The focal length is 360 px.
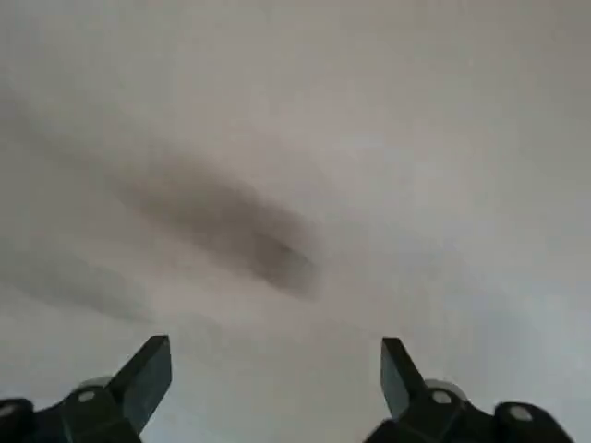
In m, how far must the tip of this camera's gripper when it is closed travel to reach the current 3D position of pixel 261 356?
0.04

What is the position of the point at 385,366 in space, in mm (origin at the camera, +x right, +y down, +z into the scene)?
(32, 50, 128)

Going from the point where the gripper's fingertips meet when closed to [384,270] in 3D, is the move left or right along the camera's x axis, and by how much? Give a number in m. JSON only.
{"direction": "right", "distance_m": 0.055}

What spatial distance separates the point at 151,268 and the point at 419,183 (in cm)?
13.6

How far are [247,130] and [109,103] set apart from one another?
5.5 cm

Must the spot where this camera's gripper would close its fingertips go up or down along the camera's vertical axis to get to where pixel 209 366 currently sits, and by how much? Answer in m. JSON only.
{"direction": "down", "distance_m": 0.024}

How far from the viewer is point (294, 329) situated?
19.2cm

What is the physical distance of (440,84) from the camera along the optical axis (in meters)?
0.16

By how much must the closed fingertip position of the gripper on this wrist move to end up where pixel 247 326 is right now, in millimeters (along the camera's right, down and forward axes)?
(-17, 1, 30)

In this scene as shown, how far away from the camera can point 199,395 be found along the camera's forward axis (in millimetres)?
195

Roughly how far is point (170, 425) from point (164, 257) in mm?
101

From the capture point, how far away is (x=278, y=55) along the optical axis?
0.485 ft

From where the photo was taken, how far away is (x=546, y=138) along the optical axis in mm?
184

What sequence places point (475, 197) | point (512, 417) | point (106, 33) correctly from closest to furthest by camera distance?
point (512, 417) < point (106, 33) < point (475, 197)

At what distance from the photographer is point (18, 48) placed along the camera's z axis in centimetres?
13.1

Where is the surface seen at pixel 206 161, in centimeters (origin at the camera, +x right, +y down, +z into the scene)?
(-4.0, -2.9, 15.6)

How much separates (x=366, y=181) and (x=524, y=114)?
0.286 feet

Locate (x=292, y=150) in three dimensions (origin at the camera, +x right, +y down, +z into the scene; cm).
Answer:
(-0.2, -3.4, 16.2)

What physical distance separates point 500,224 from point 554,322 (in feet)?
0.29

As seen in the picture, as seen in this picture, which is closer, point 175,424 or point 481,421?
point 481,421

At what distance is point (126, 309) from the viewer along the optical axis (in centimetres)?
17.1

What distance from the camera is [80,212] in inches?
6.03

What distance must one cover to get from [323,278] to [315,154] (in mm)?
64

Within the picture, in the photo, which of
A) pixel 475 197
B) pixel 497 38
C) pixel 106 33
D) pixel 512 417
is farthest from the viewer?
pixel 475 197

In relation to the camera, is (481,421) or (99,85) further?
(99,85)

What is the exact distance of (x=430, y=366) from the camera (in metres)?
0.22

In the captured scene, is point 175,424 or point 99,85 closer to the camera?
point 99,85
